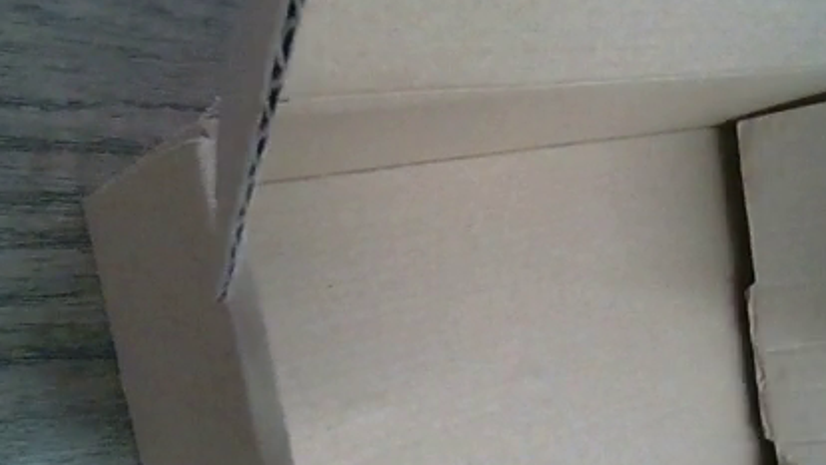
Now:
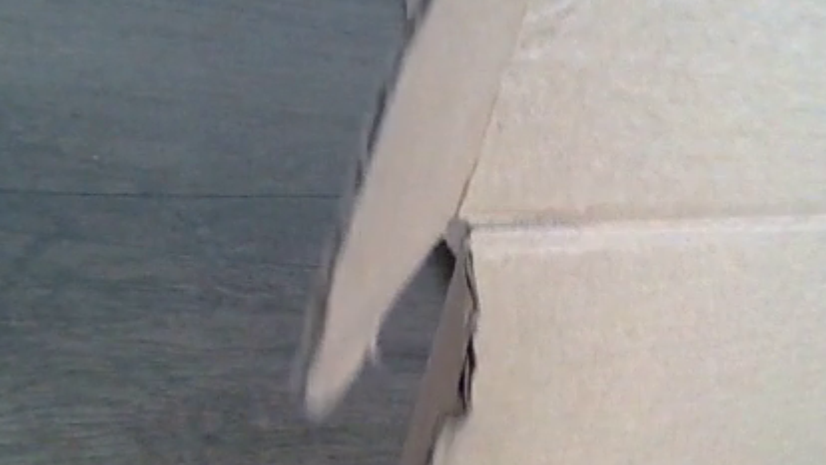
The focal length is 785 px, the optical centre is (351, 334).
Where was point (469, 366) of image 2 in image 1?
moved
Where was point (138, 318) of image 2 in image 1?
out of view
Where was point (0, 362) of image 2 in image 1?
out of view
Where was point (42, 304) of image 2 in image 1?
out of view
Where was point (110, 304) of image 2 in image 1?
out of view
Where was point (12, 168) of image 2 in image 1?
out of view
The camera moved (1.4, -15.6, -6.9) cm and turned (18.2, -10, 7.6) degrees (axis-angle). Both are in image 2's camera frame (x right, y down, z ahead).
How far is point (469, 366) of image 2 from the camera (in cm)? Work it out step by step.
Same point in image 1: it moved, so can't triangulate
Depth by eye ≈ 11.1 cm
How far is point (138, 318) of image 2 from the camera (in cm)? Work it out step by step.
Same point in image 1: out of view, so can't triangulate
Depth by eye ≈ 29.8 cm
